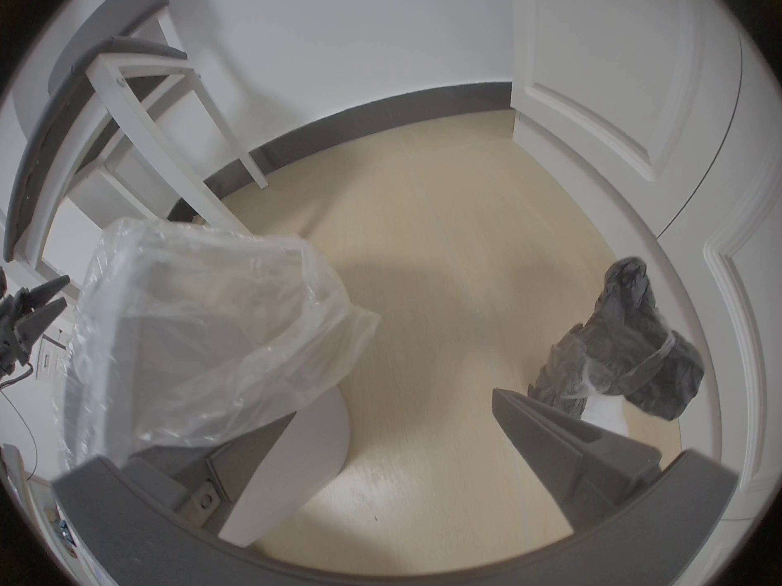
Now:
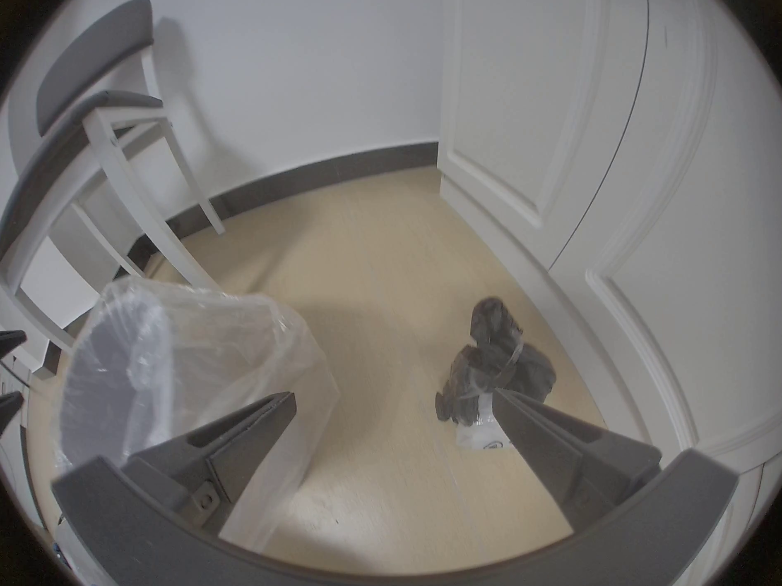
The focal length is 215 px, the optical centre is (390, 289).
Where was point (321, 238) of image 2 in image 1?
[375, 185]
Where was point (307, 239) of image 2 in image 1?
[358, 187]
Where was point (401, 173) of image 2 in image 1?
[464, 117]
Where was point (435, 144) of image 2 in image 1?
[508, 84]
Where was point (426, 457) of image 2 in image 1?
[494, 458]
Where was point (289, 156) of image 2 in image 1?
[334, 100]
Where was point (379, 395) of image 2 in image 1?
[445, 377]
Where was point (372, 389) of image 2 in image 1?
[437, 368]
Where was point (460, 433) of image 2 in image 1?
hidden
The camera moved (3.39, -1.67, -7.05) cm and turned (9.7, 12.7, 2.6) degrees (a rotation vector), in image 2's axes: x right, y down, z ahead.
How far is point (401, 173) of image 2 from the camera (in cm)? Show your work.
In image 1: (464, 117)
Lens distortion: too large to triangulate
Estimated depth: about 70.3 cm
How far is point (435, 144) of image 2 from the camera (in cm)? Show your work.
In image 1: (508, 84)
Lens distortion: too large to triangulate
Estimated depth: about 67.0 cm
